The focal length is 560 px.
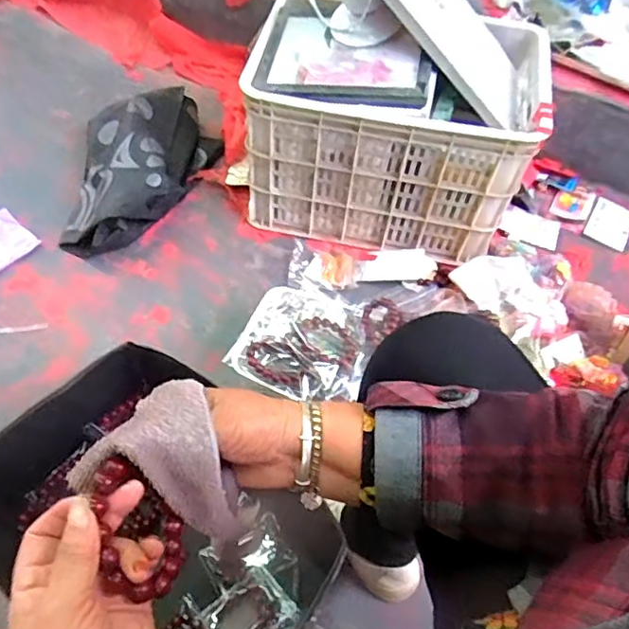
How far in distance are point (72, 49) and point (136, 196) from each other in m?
0.910

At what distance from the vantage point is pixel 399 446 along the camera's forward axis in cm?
35.5

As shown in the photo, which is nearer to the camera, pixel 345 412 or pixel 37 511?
pixel 345 412

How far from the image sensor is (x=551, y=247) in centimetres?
124.1

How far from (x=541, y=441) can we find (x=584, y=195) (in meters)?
1.104

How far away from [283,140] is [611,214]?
74.4 centimetres

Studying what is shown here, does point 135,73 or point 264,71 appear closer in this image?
point 264,71

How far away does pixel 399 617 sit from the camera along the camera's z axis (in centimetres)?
73.8

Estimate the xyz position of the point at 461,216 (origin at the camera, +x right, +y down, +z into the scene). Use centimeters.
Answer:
(26.6, -17.6, 106.3)

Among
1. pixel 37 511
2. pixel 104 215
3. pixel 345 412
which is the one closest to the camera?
pixel 345 412

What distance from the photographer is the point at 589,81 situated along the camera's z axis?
1.225m

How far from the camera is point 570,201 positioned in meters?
1.290

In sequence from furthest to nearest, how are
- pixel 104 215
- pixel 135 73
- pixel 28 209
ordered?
pixel 135 73 → pixel 28 209 → pixel 104 215

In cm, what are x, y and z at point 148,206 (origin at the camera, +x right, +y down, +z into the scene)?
(-31.7, -20.2, 106.8)

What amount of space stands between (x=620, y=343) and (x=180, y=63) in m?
1.264

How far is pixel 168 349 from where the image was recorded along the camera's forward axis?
3.200 ft

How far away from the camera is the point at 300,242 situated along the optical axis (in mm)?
1152

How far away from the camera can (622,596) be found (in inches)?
9.69

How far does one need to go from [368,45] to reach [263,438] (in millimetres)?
850

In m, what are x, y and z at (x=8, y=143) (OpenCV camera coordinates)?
(-0.711, -0.395, 1.297)

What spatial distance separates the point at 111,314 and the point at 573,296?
2.806 ft

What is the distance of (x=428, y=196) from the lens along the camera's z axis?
103.8 cm

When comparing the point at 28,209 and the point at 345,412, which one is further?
the point at 28,209
